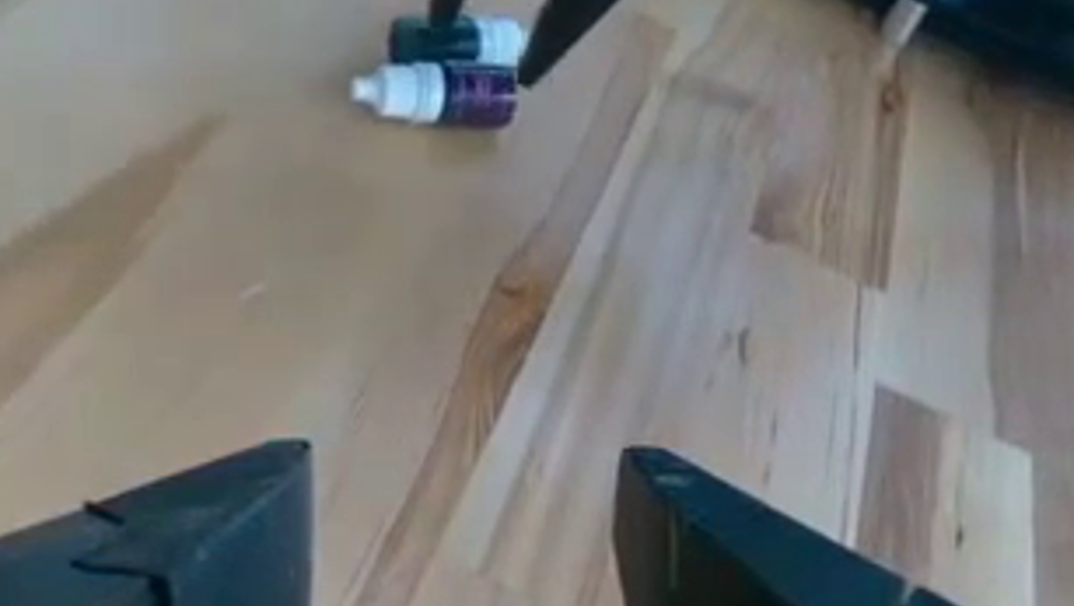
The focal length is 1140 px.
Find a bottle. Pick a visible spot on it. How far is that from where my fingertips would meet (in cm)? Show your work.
Where the fingertips would meet: at (481, 488), depth ≈ 10.9 cm
Bottle: at (456, 96), depth ≈ 32.9 cm
Ahead = object depth - fingertip depth = 32.9 - 10.9 = 22.0 cm
Right of the fingertips ≈ 1.4 cm
Down from the fingertips ≈ -7.6 cm
Total distance = √(ahead² + right² + down²) = √(22.0² + 1.4² + (-7.6)²) = 23.3 cm
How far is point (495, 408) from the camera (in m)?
0.27
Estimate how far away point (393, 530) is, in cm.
23.7
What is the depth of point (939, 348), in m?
0.32
